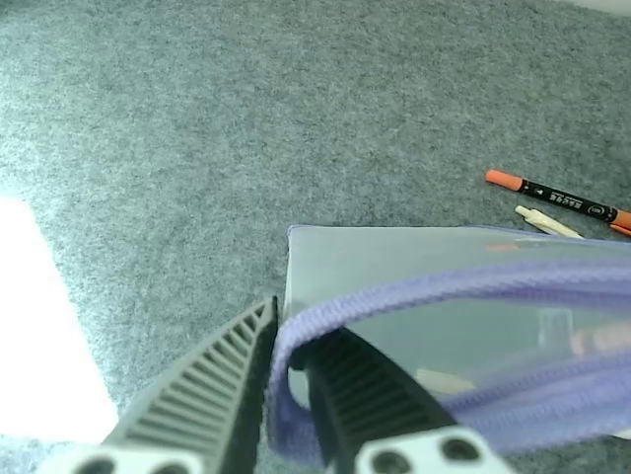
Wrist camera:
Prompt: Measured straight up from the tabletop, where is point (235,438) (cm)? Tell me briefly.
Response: Its height is 19.1 cm.

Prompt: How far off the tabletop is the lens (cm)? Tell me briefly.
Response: It's 28.4 cm up.

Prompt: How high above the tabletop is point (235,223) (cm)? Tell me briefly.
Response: Its height is 0.0 cm.

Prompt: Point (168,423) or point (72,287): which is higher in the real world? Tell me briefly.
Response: It's point (168,423).

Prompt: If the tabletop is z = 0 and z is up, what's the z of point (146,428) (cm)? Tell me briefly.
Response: Its height is 18.9 cm.

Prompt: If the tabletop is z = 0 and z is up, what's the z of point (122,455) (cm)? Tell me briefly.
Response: Its height is 19.8 cm.

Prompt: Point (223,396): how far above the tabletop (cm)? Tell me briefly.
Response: Its height is 18.3 cm.

